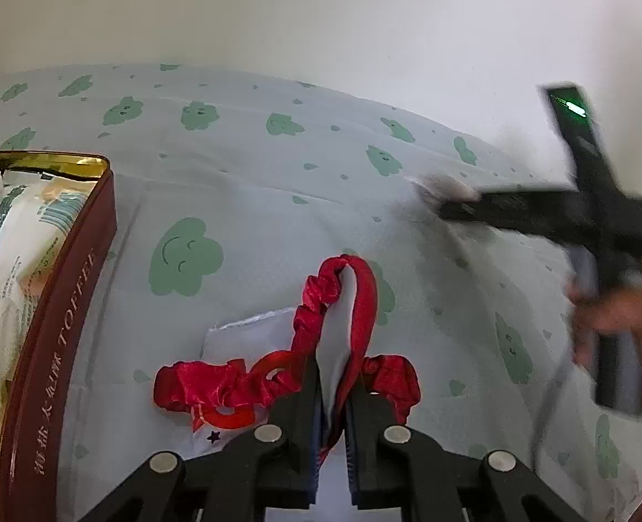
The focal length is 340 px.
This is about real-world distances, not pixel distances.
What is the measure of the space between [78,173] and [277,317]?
0.522 feet

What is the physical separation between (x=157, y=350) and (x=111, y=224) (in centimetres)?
8.7

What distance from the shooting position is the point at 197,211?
0.239m

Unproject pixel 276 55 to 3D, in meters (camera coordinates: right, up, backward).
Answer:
(-0.066, 0.295, -0.417)

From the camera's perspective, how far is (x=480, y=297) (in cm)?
24.7

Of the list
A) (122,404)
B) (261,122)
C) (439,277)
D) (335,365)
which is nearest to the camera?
(335,365)

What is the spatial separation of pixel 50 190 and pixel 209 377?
0.511 ft

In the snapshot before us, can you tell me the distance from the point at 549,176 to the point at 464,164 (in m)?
0.259

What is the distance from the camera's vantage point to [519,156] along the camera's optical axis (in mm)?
515

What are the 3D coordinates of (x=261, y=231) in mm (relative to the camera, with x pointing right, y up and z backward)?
(-43, 22, -243)

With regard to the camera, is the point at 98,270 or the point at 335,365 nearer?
the point at 335,365

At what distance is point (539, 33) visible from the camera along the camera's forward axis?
36.0cm

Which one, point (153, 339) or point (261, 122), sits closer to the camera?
point (153, 339)

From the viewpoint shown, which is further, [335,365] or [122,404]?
[122,404]

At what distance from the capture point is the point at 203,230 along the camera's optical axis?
22.8cm

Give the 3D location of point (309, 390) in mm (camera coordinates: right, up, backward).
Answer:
(-3, -36, -89)

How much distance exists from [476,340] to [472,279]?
61 millimetres

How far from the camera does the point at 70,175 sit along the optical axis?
0.560 ft

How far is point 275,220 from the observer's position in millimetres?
254

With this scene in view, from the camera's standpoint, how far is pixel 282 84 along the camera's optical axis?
0.441 meters

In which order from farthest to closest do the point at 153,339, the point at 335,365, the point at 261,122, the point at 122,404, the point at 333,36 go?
the point at 333,36 > the point at 261,122 > the point at 153,339 > the point at 122,404 > the point at 335,365

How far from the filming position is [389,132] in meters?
0.426

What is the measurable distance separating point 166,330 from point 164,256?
5.4 cm
